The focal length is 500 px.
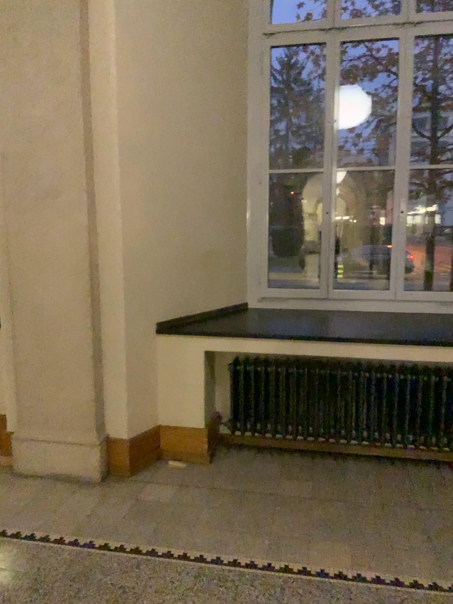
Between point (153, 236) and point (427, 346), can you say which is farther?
point (153, 236)

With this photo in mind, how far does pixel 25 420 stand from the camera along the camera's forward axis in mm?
3250

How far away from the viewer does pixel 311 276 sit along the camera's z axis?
13.6 ft

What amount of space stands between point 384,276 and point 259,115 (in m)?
1.63

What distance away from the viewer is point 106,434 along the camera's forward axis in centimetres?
318

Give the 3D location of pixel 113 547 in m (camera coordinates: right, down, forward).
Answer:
(-0.55, 1.23, 2.45)

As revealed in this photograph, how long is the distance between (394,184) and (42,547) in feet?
11.0

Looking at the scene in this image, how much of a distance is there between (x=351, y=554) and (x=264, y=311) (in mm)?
2095

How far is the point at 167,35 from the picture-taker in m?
3.33

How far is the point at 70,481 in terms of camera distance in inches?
123

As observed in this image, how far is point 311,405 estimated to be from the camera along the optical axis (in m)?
3.48

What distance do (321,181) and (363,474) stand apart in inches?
87.6

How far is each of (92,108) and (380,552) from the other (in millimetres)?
2840

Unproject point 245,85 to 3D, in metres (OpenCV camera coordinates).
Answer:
(0.16, -1.68, 4.02)

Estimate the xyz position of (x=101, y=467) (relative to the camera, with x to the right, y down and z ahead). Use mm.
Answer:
(-776, 1074, 3148)

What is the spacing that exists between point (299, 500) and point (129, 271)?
1690 millimetres

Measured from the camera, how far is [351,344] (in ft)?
10.3

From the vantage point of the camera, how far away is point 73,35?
2.88m

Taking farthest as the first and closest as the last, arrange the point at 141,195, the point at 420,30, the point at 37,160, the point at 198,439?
1. the point at 420,30
2. the point at 198,439
3. the point at 141,195
4. the point at 37,160

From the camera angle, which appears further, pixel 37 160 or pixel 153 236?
pixel 153 236

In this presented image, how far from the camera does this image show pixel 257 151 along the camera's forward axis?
4043mm

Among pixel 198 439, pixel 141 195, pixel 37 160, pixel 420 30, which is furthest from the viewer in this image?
pixel 420 30

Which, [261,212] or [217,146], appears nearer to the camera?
[217,146]
